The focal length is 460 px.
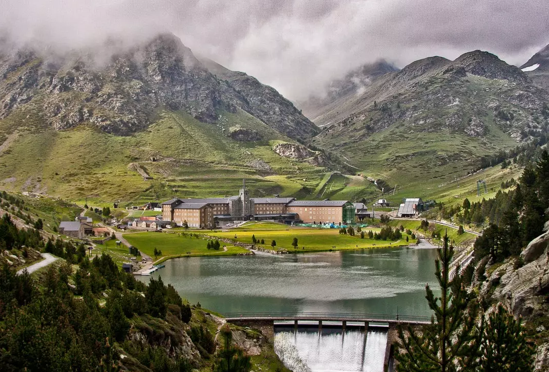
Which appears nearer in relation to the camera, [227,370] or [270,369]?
[227,370]

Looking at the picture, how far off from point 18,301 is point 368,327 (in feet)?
124

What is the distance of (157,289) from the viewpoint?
43525 mm

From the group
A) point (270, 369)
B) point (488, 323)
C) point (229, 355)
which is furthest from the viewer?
point (270, 369)

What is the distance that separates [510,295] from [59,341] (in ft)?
142

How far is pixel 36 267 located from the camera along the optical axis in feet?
133

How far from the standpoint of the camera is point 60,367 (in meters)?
15.4

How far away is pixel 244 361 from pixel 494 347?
9.97 m

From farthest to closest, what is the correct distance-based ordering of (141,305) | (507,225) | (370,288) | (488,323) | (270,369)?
(370,288), (507,225), (270,369), (141,305), (488,323)

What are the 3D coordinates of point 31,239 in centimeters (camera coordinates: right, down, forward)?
(-2887, 632, 5207)

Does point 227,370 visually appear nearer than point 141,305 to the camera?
Yes

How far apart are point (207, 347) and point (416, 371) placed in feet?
91.7

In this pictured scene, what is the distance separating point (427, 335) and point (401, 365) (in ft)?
7.66

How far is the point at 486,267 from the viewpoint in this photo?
6147cm

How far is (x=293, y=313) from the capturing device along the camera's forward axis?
60.8 meters

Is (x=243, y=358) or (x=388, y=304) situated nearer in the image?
(x=243, y=358)

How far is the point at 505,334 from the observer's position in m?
19.0

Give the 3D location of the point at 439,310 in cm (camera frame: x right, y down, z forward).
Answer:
(640, 491, 1878)

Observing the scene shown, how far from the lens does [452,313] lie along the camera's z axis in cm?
1842

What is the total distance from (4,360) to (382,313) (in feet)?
170

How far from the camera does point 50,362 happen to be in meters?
15.6

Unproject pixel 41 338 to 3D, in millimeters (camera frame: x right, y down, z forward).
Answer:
(-8640, 5670, 16182)

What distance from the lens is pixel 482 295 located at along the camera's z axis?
53.4 meters
